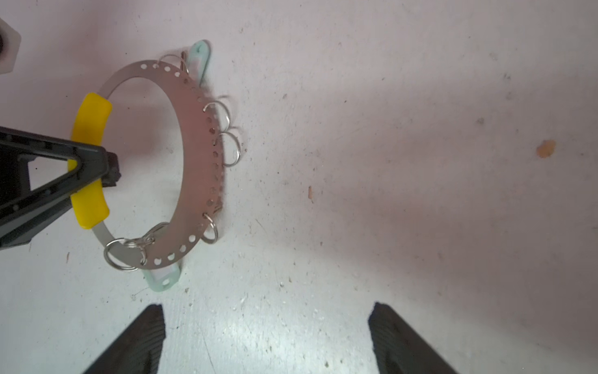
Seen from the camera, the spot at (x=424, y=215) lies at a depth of 0.150 meters.
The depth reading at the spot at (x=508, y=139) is 0.140 meters.
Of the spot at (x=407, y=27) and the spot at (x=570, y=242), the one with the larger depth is the spot at (x=407, y=27).
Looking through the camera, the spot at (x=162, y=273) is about 0.200 meters away.
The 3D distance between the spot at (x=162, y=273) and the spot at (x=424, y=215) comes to 0.181 meters.
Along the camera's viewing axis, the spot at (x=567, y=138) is 0.134 meters out.
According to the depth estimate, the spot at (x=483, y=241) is 0.143 meters from the camera.
